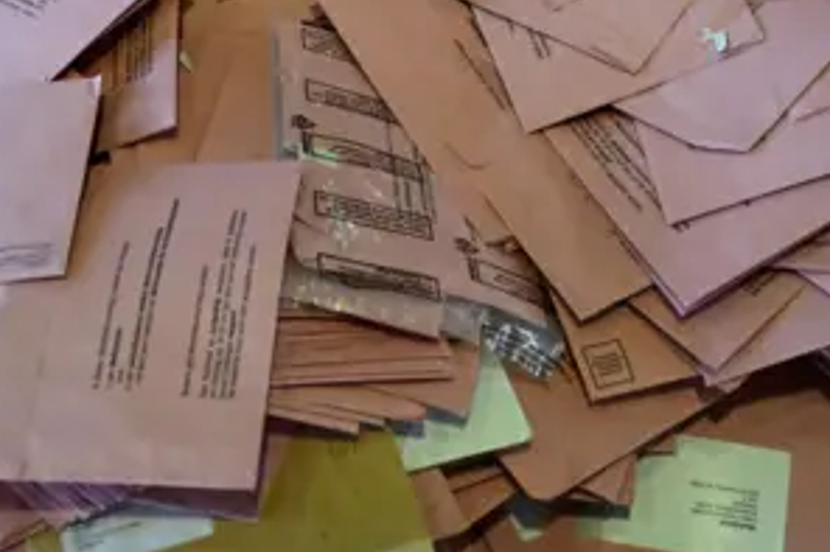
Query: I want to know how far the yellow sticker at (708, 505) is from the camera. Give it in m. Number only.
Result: 1.31
